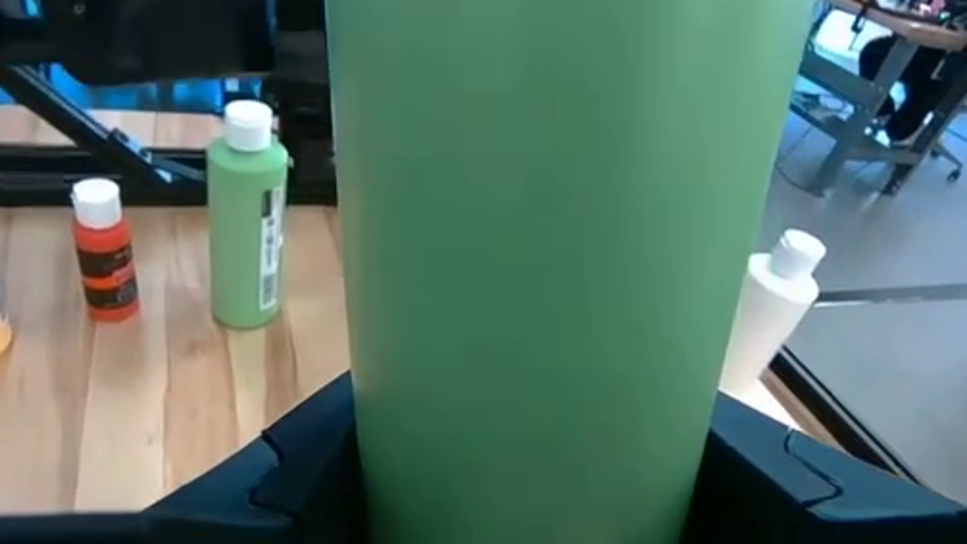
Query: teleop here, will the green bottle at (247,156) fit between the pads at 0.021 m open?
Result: no
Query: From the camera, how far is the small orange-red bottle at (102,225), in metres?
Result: 0.395
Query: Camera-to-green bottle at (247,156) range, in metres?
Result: 0.388
